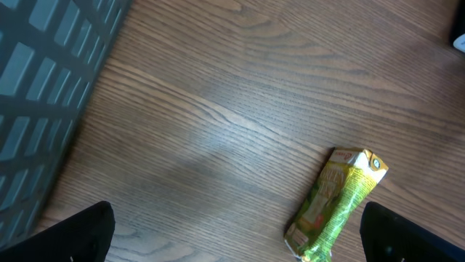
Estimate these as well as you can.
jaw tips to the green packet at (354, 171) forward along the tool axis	0.130 m
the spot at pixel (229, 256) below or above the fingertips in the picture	Below
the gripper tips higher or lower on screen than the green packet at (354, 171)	Lower
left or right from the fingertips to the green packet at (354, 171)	Right
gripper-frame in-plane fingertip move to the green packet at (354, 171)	Right by 0.125 m, then down by 0.071 m
